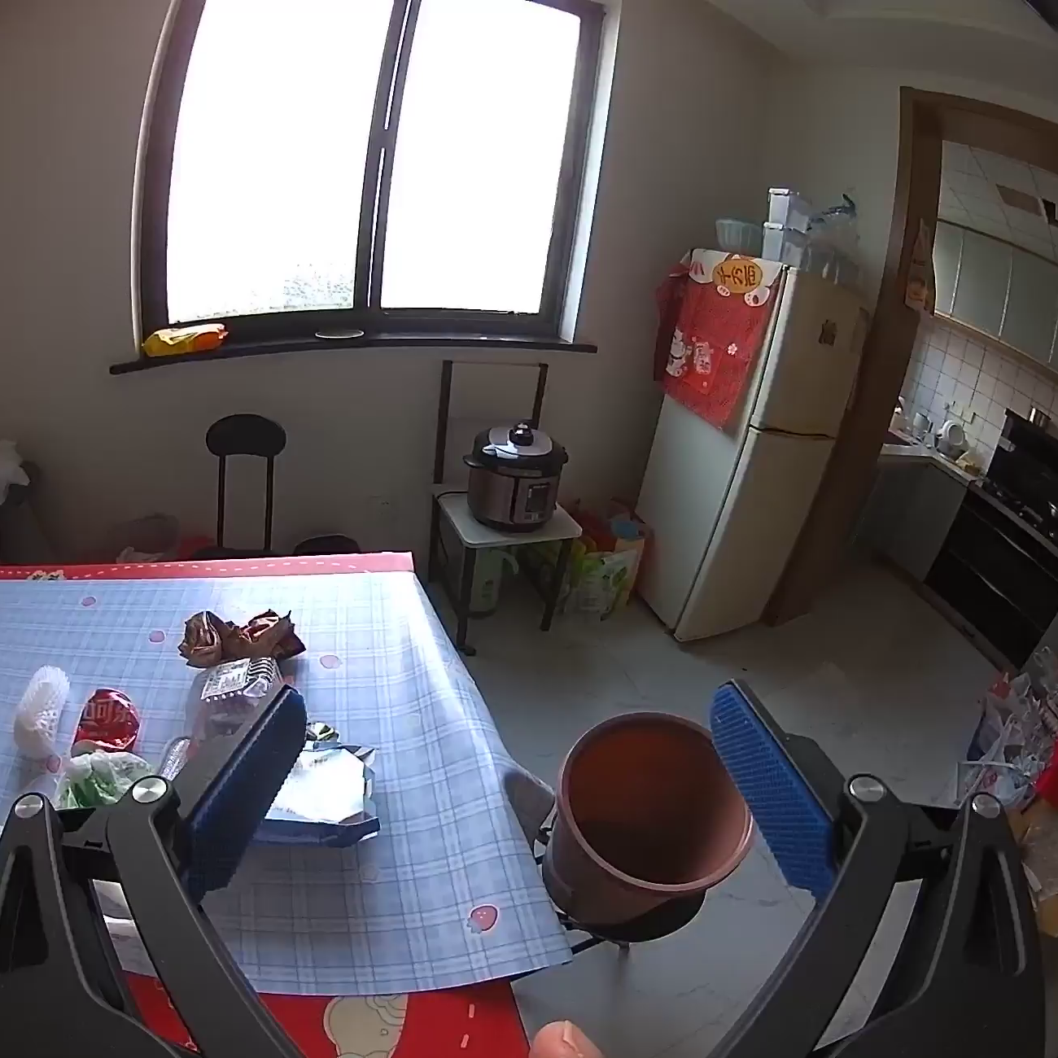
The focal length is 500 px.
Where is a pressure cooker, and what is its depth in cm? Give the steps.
Position in the image: (513, 465)
Opposite edges: (497, 528), (525, 421)
Span in the image = √((525 - 497)² + (528 - 421)²) = 111 px
True span ≈ 33.2 cm
Depth = focal length × true span / span in the image = 500 × 33.2 / 111 = 149.5 cm
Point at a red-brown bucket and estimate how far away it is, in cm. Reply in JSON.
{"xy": [653, 820], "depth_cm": 67.3}
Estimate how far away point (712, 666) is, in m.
1.738
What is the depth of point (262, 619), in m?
0.571
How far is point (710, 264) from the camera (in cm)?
138.2
